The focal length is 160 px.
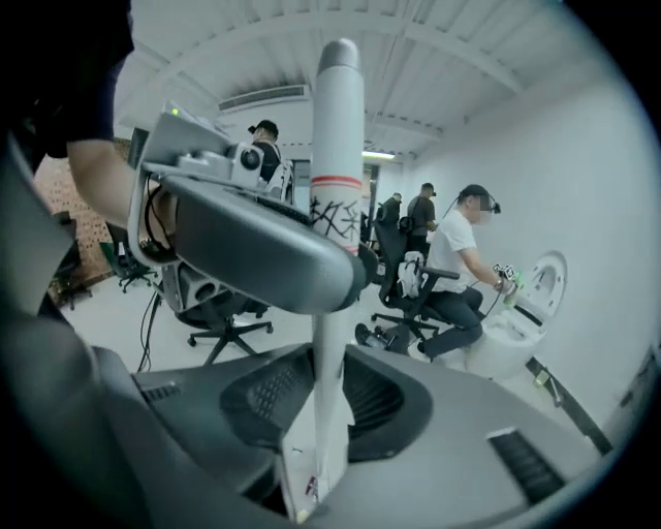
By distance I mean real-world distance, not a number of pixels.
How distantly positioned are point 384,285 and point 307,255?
1.183 metres

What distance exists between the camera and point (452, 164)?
1.906 meters

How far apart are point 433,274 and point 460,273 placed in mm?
205

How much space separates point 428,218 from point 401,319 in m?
1.385

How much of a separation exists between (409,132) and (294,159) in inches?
119.24

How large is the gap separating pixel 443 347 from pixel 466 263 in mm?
537

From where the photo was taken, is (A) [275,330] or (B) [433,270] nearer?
(B) [433,270]

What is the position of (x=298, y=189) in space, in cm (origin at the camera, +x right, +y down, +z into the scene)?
(-87.9, -213.1, 427.5)

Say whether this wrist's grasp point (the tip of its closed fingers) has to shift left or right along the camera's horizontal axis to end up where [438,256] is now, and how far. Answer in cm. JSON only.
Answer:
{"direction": "right", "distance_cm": 69.6}

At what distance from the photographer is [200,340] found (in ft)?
3.397

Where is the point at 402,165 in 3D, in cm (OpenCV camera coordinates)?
(200.0, -264.0, 363.3)

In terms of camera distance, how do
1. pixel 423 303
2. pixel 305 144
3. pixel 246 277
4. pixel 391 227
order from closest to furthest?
pixel 246 277, pixel 423 303, pixel 391 227, pixel 305 144

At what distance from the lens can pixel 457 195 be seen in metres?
1.889

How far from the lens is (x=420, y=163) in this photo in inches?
116.54

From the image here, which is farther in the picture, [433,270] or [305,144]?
[305,144]

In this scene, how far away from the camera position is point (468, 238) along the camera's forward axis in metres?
0.685

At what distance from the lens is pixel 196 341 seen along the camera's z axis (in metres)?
1.013

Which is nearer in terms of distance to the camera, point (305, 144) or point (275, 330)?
point (275, 330)

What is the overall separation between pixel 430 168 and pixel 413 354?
3.401 metres

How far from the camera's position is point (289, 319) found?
4.648 ft

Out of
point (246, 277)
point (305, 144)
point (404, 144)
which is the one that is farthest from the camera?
point (305, 144)

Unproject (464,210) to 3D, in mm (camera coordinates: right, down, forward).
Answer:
(843, -325, 765)

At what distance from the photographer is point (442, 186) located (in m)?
2.242

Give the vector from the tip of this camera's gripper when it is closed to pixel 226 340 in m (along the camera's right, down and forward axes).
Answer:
(-0.727, 0.508, 0.826)

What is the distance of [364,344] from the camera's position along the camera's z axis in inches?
29.00

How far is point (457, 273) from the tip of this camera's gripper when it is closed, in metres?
0.978

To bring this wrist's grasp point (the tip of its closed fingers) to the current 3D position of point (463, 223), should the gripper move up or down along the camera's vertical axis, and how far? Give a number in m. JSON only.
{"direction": "up", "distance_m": 0.275}
